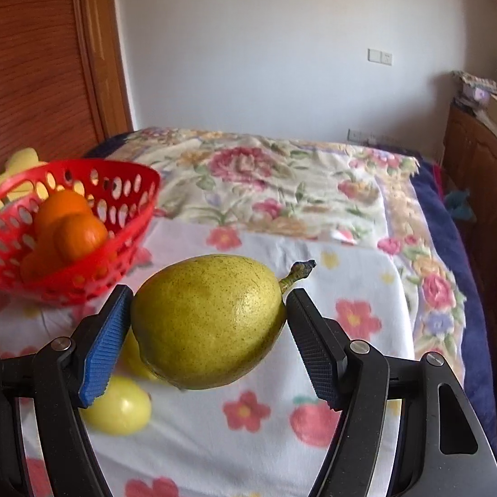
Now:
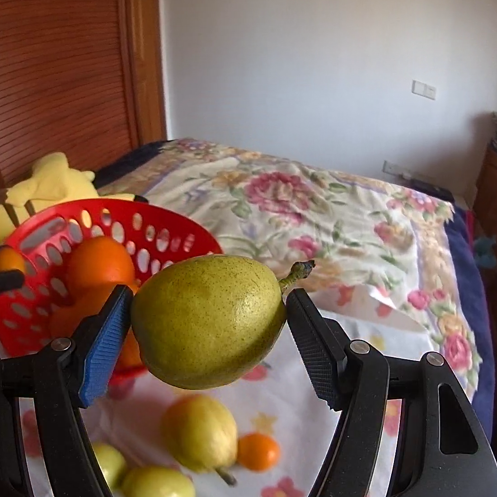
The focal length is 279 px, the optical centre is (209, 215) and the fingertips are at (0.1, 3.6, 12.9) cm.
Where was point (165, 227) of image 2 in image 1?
[118, 177]
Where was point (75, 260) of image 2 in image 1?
[41, 216]
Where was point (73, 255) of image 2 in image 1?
[40, 212]
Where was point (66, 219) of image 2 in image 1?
[33, 183]
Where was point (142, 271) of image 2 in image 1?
[102, 219]
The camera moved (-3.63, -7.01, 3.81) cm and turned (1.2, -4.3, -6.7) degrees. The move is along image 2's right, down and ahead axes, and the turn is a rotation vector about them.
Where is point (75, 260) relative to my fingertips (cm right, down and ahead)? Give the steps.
Same point in image 1: (41, 216)
Lens distortion: too large to triangulate
Estimated depth ≈ 27.2 cm
Right of the camera ≈ -14.4 cm
Down from the camera ≈ 4.8 cm
From the fingertips = (right, down, depth) - fingertips = (-14.4, 4.8, 27.2) - (0.1, 3.6, 12.9) = (-14.5, 1.2, 14.3) cm
Between the fingers? no
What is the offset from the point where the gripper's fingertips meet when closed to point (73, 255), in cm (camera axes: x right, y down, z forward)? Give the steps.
Same point in image 1: (40, 212)
Lens distortion: too large to triangulate
Estimated depth ≈ 27.9 cm
Right of the camera ≈ -14.9 cm
Down from the camera ≈ 4.4 cm
From the fingertips = (right, down, depth) - fingertips = (-14.9, 4.4, 27.9) - (0.1, 3.6, 12.9) = (-15.0, 0.8, 15.0) cm
Between the fingers? no
